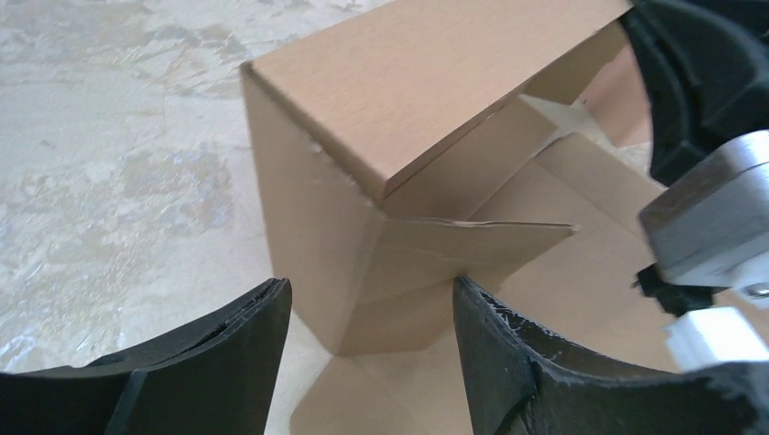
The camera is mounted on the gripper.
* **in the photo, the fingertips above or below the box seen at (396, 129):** Below
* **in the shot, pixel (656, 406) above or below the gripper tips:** Below
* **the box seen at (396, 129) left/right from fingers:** Right 10 mm
